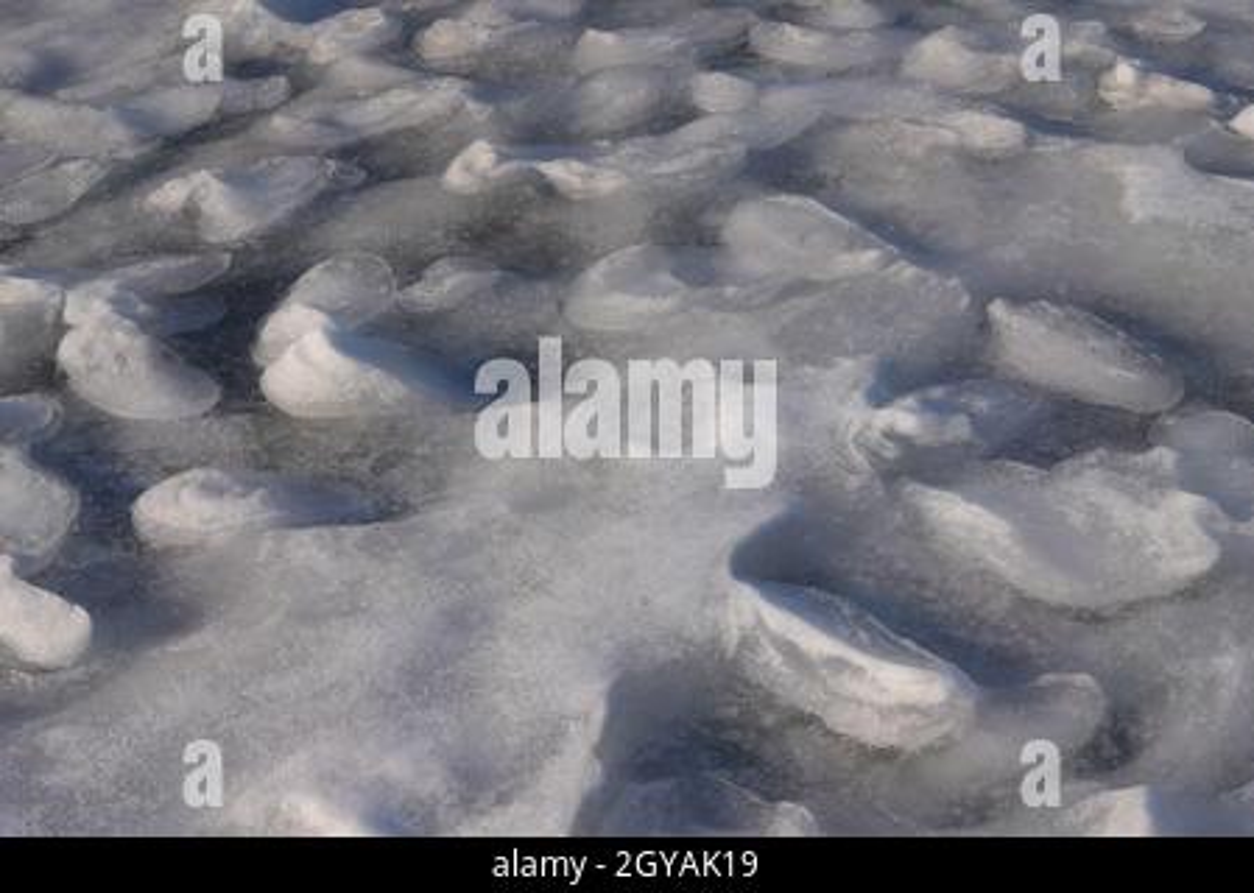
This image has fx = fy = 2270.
> camera to the ice chunk located at <1073, 531> distance pls
3.37 metres.
> In the real world, how long is the ice chunk located at <1073, 531>?
0.47 metres.
